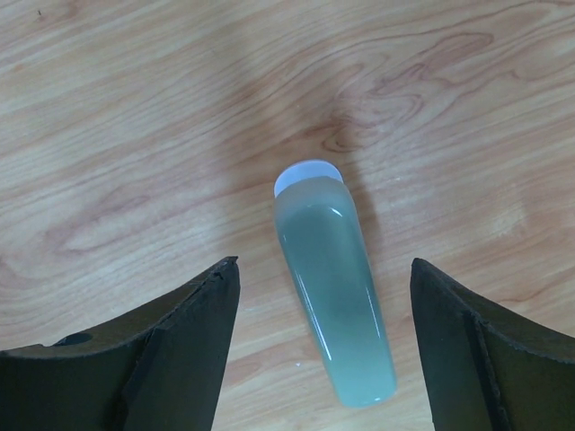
Query: What distance separates the spot at column 234, row 162 from the camera? Roughly is fine.
Result: Estimated at 7 inches.
Query: What distance separates the spot at column 497, row 329 from the camera? Roughly is fine.
Result: Estimated at 3 inches.
Query: What distance separates the spot at column 314, row 275 from the camera? Roughly is fine.
Result: Estimated at 5 inches.
Query: What distance separates the spot at column 302, row 286 from the camera? Roughly is fine.
Result: Estimated at 5 inches.
Query: What distance separates the spot at column 477, row 207 from the camera? Roughly is fine.
Result: Estimated at 7 inches.
Query: What distance separates the spot at column 386, row 375 from the camera? Roughly is fine.
Result: Estimated at 6 inches.
